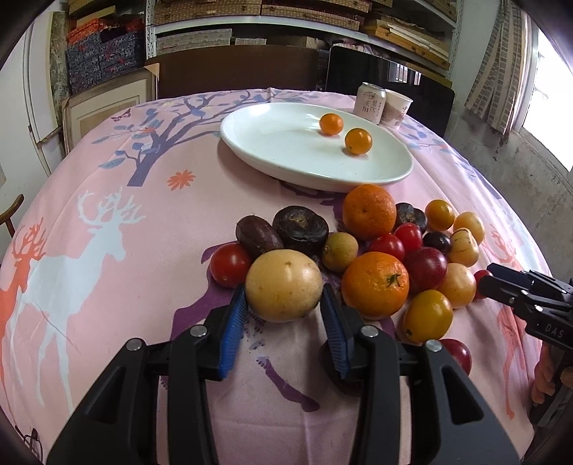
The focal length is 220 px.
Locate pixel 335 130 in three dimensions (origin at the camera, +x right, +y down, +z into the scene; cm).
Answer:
(7.9, -16.1, 30.2)

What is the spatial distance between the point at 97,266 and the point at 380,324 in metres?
0.226

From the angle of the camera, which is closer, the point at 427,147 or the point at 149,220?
the point at 149,220

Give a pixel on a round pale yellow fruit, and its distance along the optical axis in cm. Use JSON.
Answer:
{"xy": [283, 279], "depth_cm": 9.9}

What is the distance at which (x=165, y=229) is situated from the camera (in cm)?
17.2

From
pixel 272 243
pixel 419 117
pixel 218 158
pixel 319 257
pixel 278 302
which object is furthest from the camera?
pixel 419 117

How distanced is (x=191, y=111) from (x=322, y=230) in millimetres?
376

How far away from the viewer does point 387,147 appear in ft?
0.931

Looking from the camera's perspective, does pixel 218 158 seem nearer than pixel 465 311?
No

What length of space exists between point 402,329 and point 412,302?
2.4 cm

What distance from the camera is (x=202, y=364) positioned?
0.210ft

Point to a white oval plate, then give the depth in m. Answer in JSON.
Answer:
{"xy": [315, 179], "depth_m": 0.181}

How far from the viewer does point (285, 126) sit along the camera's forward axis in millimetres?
314

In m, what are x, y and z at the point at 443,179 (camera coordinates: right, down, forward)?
(0.264, -0.094, 0.285)

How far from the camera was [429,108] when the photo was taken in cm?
101.9

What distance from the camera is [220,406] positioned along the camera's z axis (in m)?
0.093

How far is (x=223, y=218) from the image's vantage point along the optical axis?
0.609ft

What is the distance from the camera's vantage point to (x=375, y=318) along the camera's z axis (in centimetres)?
12.5

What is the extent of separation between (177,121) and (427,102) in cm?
145.1
